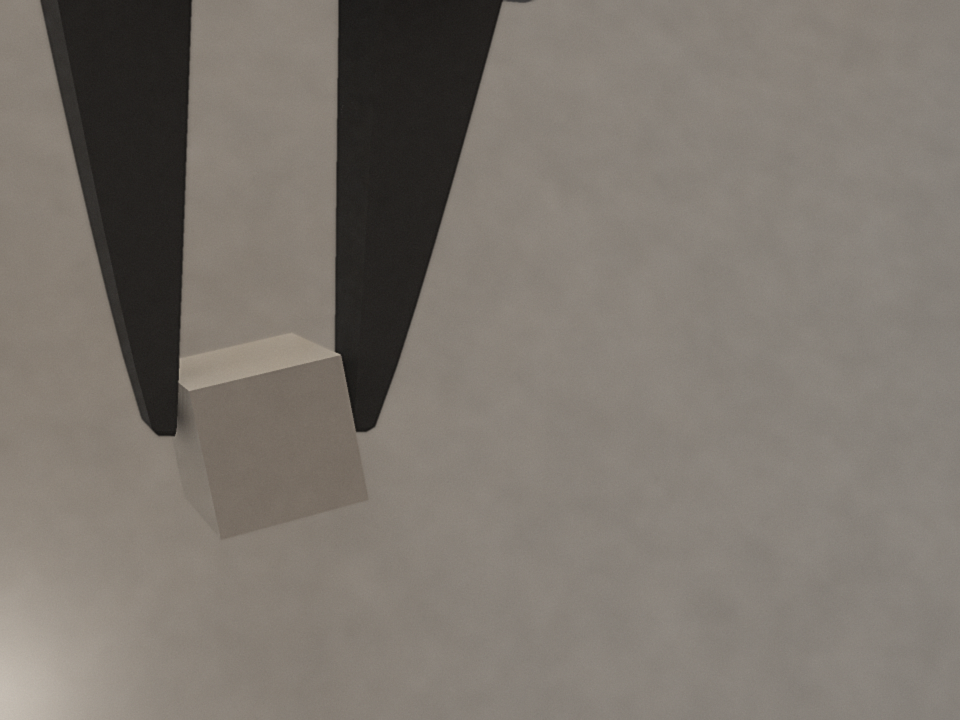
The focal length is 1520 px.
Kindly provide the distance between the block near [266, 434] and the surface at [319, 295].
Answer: 113 cm
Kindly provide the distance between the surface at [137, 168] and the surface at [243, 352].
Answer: 4 cm
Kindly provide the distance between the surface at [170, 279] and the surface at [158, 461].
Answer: 103 cm
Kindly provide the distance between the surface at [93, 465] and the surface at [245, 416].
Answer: 102 cm
